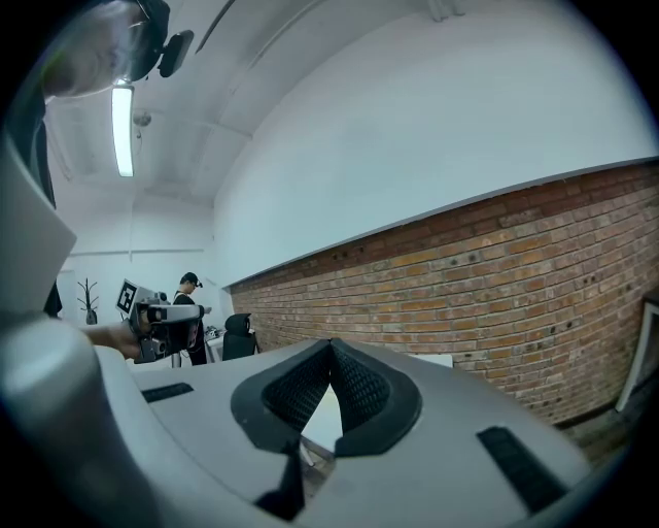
Question: Of point [213, 314] and point [233, 222], which lies nearer to the camera?
Answer: point [233, 222]

Question: Of point [374, 288] and point [463, 227], which lies nearer to the camera?
Answer: point [463, 227]

Question: Of point [425, 284] and point [252, 160], which lies nearer to the camera?
Answer: point [425, 284]

Question: i need the depth for point [192, 246]
Answer: around 7.5 ft

